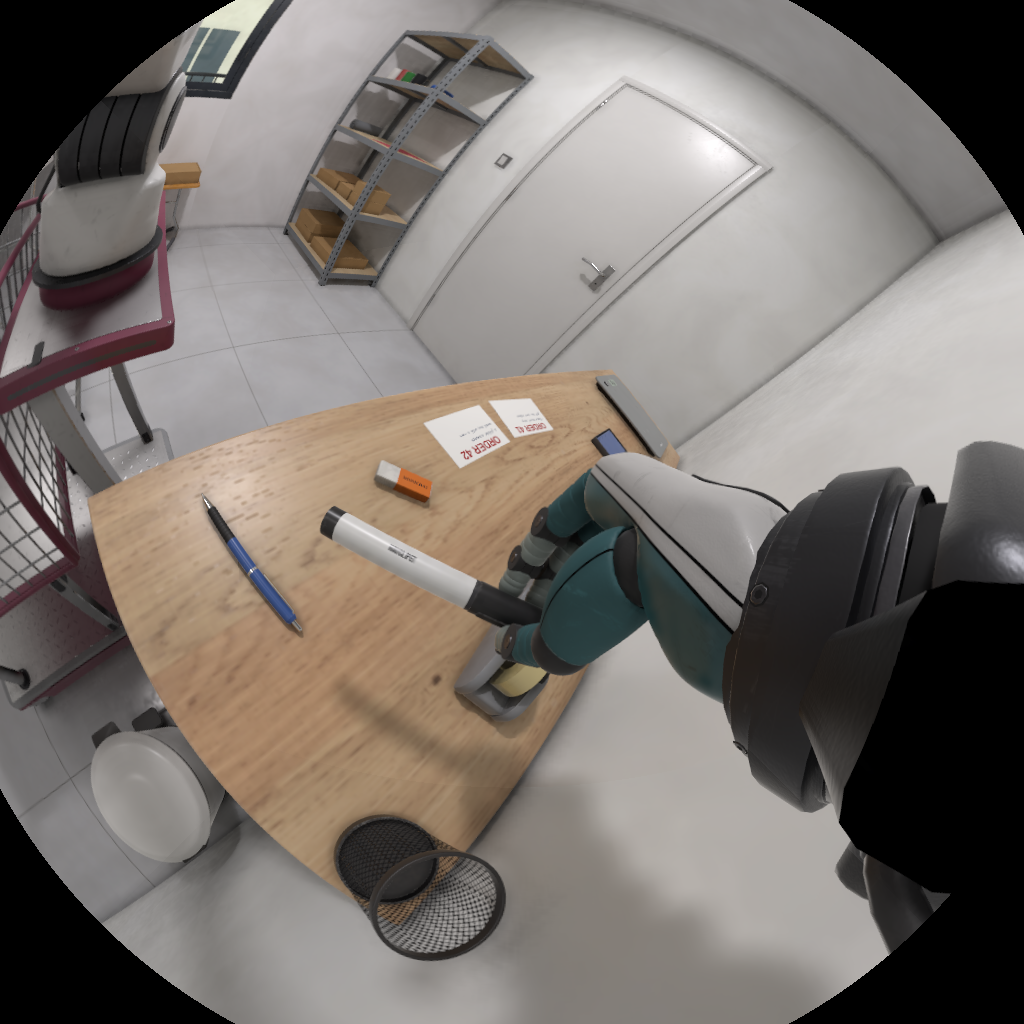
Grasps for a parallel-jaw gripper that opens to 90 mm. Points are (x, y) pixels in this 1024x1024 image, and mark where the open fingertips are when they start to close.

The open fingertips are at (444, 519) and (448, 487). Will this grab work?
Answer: No

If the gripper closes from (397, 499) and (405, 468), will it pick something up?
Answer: Yes

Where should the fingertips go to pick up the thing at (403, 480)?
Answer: [[368, 471], [433, 494]]

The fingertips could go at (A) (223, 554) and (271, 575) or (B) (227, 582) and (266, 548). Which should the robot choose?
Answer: B

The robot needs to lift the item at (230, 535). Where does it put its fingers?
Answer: [[230, 575], [261, 552]]

